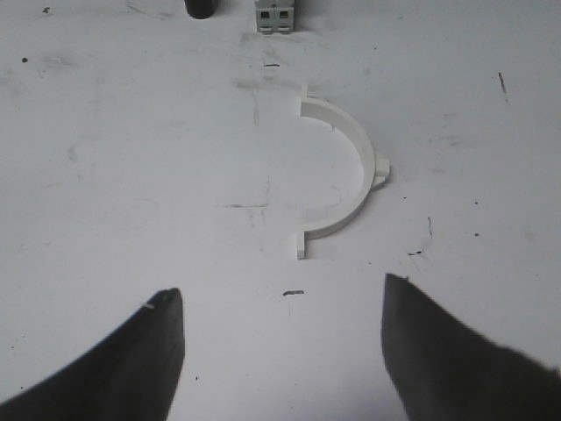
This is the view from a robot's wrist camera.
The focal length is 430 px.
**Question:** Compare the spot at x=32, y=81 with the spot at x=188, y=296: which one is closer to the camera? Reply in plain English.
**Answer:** It looks like the spot at x=188, y=296 is nearer.

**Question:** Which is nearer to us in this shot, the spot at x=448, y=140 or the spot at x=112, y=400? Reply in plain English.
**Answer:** The spot at x=112, y=400, I think.

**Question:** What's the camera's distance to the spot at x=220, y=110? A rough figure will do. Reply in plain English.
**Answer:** The camera is 0.39 meters from the spot at x=220, y=110.

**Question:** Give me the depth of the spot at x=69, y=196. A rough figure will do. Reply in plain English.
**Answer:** 0.35 meters or so.

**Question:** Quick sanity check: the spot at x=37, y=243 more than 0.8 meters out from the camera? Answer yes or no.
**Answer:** No

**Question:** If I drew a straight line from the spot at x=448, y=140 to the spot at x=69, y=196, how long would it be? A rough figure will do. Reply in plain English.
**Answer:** Around 0.32 meters, point to point.

